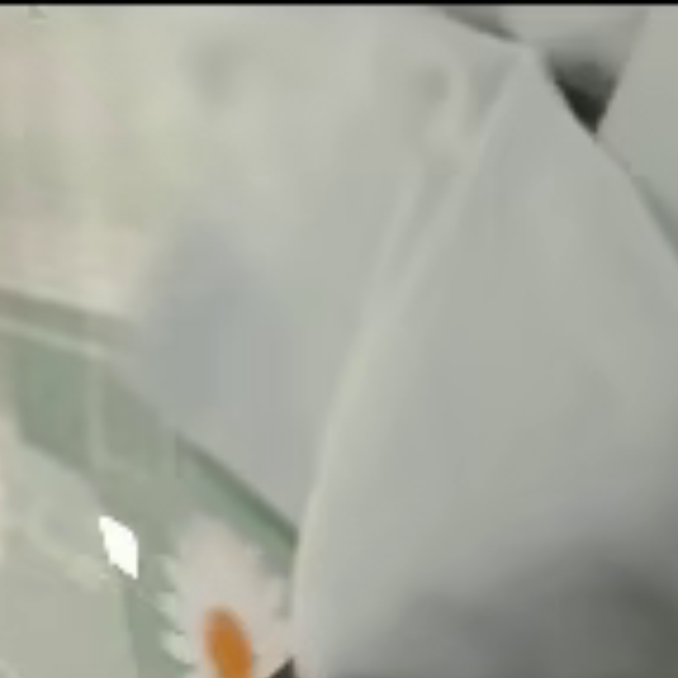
[request] Estimate the distance between the camera and the point at (x=64, y=343). In centimetres, please.
[reply] approximately 56.5cm
[request] Measure the straight-line distance from the point at (x=78, y=206) to the point at (x=64, y=343). In centimetres, please.
[reply] approximately 7.7cm
[request] Give the 3D distance separating the point at (x=45, y=49) and the point at (x=149, y=154). In centimetres, please.
[reply] approximately 11.7cm
[request] Work out how far the point at (x=30, y=82) is from the camera's viewpoint. In centimetres, please.
[reply] approximately 56.0cm
[request] What distance is the point at (x=130, y=348) from the camera at? In centimetres, please.
[reply] approximately 50.2cm
